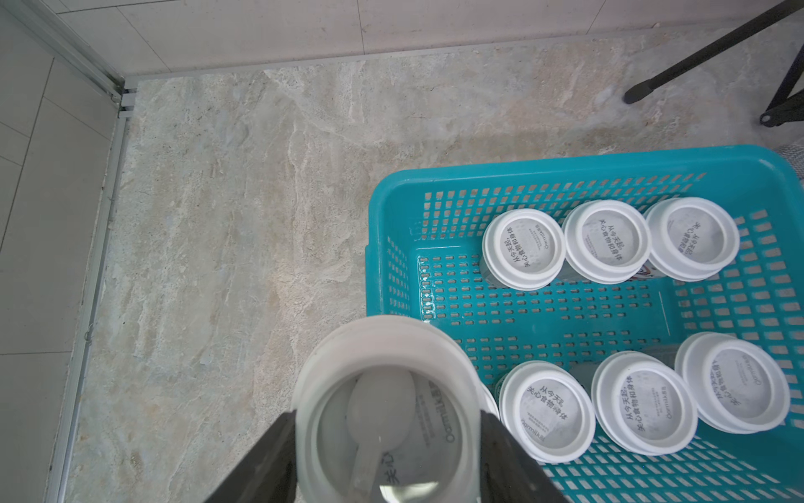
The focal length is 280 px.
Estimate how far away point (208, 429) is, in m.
0.30
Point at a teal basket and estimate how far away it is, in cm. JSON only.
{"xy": [568, 323], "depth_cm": 30.4}
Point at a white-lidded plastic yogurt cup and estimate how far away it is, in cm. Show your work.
Location: (523, 238)
Opposite edges: (518, 289), (528, 208)
Size in the image = sqrt((528 - 518)^2 + (289 - 208)^2) = 82 px
Actual size ≈ 7.1 cm
Distance = focal length * actual size / size in the image = 280 * 7.1 / 82 = 24.2 cm
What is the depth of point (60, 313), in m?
0.34
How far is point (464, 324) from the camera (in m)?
0.31
